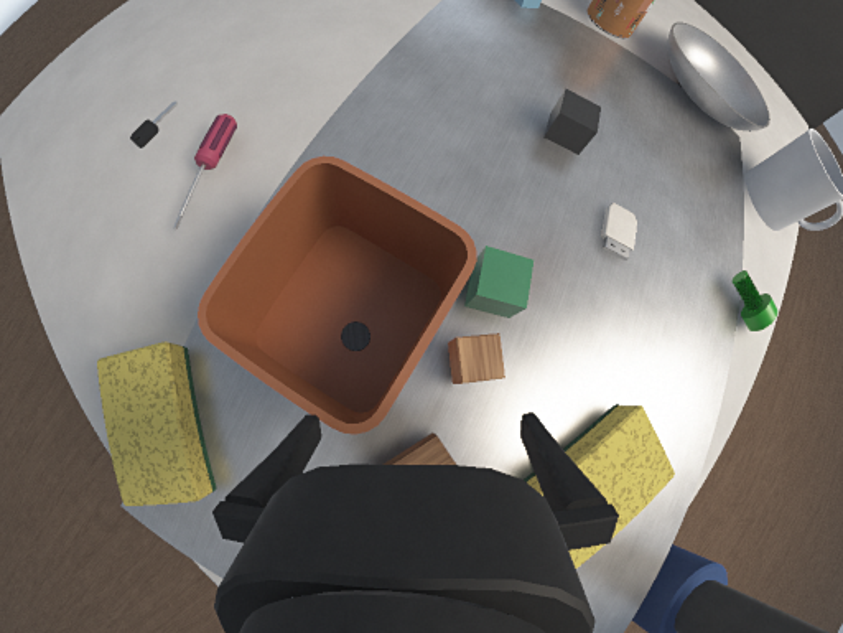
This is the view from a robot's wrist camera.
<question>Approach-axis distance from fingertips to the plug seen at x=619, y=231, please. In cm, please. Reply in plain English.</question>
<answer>The approach depth from the fingertips to the plug seen at x=619, y=231 is about 15.6 centimeters.</answer>
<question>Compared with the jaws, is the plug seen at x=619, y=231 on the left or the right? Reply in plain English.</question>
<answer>From the hand's current position, the plug seen at x=619, y=231 is to the right.</answer>
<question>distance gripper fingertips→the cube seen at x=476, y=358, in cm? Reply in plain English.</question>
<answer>Measured from the fingertips, the cube seen at x=476, y=358 is 8.8 centimeters away.</answer>
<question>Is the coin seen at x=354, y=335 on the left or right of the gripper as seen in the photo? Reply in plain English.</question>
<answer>In this image, the coin seen at x=354, y=335 sits on the gripper's left.</answer>
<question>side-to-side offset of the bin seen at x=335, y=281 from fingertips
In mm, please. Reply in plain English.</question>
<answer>Measured sideways from the fingers, the position of the bin seen at x=335, y=281 is 59 millimeters to the left.</answer>
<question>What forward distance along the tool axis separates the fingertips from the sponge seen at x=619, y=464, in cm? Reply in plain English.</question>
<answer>The forward distance from the fingertips along the gripper's axis to the sponge seen at x=619, y=464 is 6.4 centimeters.</answer>
